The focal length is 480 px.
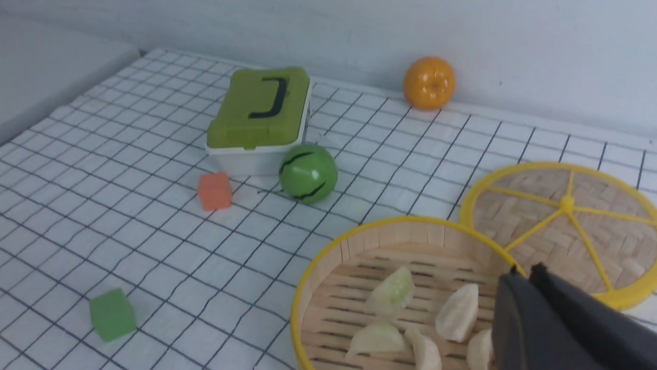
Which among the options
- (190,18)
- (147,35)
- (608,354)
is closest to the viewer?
(608,354)

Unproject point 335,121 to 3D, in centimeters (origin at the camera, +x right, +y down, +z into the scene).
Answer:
(1.2, -10.5, 79.8)

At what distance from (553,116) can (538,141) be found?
64mm

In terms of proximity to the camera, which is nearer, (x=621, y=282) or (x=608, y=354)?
(x=608, y=354)

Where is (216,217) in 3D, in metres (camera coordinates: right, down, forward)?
(-0.152, 0.044, 0.654)

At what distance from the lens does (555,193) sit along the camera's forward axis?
554 millimetres

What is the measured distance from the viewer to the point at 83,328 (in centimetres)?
54.3

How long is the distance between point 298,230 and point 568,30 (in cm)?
44.4

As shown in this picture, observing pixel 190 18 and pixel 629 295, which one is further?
pixel 190 18

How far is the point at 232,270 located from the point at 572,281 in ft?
1.231

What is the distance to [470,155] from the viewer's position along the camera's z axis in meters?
0.680

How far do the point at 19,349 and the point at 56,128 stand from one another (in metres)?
0.508

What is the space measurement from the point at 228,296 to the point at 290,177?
6.32 inches

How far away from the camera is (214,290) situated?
55.8 centimetres

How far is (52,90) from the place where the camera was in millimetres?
998

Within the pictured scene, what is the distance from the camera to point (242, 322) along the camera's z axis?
0.518m

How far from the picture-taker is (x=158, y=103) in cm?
93.4

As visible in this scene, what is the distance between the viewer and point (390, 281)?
470mm

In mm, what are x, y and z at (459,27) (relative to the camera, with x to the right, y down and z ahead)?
(194, -234, 710)

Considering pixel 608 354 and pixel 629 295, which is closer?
pixel 608 354

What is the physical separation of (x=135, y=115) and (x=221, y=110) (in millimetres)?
316

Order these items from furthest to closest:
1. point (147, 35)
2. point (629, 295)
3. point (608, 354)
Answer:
point (147, 35) > point (629, 295) > point (608, 354)

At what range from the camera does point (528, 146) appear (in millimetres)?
680
